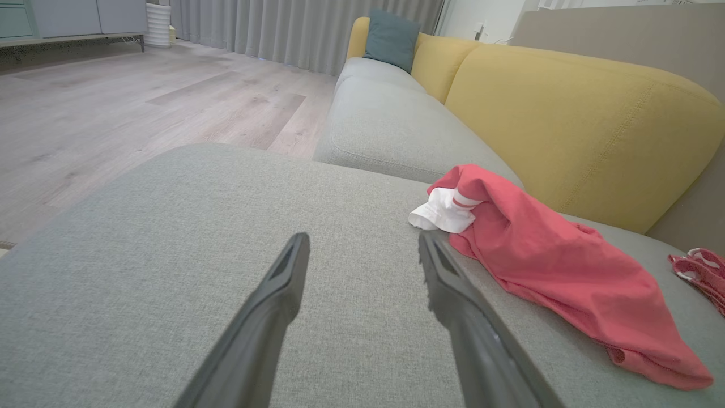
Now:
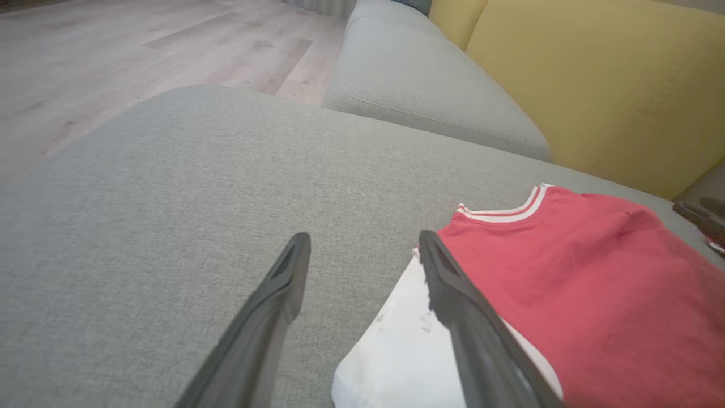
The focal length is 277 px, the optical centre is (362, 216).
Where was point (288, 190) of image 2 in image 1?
[282, 238]
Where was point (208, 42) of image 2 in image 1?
[208, 99]
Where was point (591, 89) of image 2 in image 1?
[556, 137]
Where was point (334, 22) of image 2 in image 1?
[325, 79]
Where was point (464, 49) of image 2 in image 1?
[444, 102]
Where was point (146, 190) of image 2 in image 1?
[155, 241]
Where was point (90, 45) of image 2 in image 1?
[96, 101]
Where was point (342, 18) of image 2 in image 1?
[333, 75]
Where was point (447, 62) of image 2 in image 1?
[427, 115]
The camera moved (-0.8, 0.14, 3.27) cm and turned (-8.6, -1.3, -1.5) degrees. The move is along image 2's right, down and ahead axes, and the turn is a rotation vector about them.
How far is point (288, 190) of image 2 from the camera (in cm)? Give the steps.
Match in image 1: (282, 238)
Lens distortion: small
Without the rotation = (282, 238) rotated by (8.6, 1.3, 1.5) degrees = (289, 194)
Shift in y = 194 - 190 = 4 px, too small to triangulate
Depth by eye ~ 25.5 cm
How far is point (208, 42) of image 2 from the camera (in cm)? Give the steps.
Match in image 1: (208, 99)
Lens distortion: small
Without the rotation = (208, 99) rotated by (8.6, 1.3, 1.5) degrees = (208, 44)
Shift in y = 44 - 42 = 2 px, too small to triangulate
Depth by eye ~ 155.6 cm
